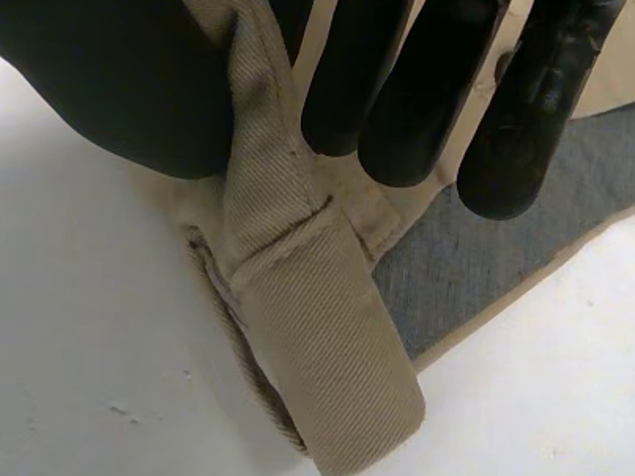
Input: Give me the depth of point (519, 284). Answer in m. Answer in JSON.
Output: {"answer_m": 0.198}
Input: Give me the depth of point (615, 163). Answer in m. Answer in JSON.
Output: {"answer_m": 0.233}
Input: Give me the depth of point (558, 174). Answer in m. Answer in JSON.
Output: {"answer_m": 0.220}
